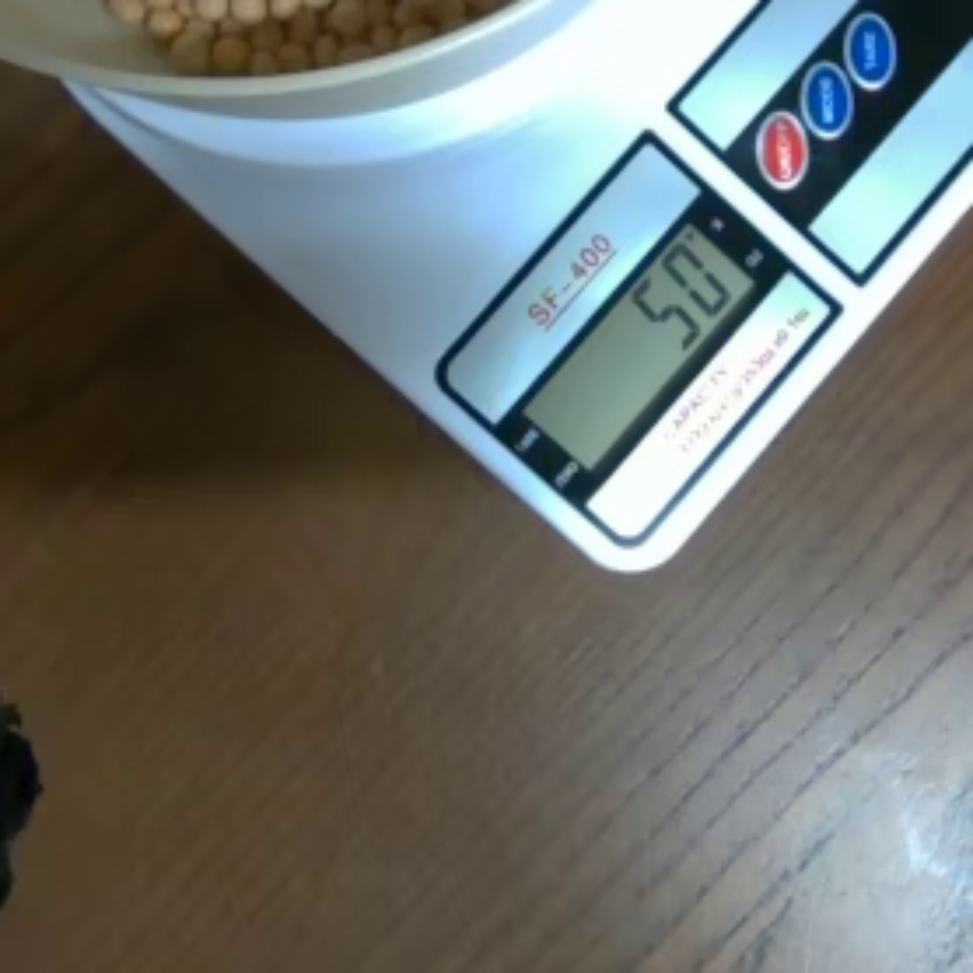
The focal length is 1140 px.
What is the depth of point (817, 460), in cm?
25.2
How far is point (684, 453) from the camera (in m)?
0.238
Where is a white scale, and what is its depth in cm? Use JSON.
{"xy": [607, 274], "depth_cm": 23.7}
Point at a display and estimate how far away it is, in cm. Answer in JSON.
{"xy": [684, 299], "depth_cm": 23.8}
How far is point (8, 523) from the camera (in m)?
0.249
